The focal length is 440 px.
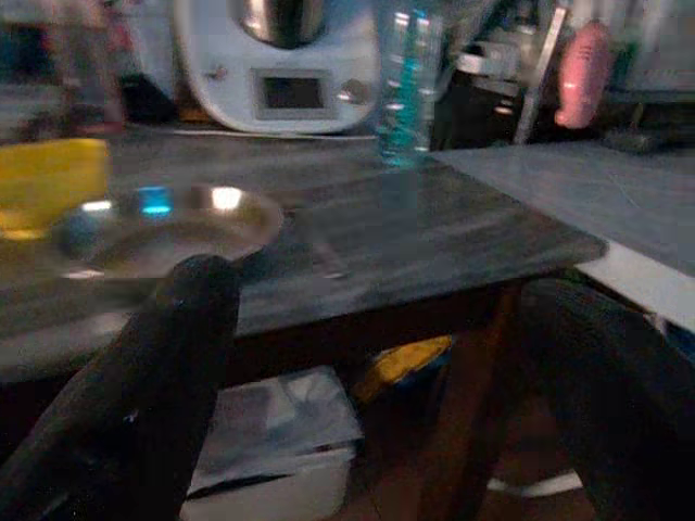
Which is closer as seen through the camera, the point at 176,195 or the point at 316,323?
the point at 316,323

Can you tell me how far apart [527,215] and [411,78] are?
0.217m

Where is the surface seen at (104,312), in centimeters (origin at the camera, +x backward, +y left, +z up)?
(-25.9, 14.7, -3.2)

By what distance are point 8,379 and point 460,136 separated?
800 millimetres

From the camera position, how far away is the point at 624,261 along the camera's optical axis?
0.400 m

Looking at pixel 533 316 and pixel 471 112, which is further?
pixel 471 112

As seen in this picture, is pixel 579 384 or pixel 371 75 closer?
pixel 579 384

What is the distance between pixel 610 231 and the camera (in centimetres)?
41.0

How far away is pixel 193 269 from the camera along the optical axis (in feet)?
0.286

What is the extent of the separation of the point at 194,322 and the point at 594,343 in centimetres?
6.8

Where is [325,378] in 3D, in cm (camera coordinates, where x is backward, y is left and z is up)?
(-82.4, 5.0, -22.4)

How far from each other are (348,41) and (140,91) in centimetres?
33.3

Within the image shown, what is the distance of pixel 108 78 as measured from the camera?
63.4 centimetres

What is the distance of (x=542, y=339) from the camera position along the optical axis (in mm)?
91

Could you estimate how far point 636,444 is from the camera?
6.4 cm

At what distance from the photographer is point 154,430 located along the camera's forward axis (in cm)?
6.2

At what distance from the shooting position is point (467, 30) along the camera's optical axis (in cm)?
78.5
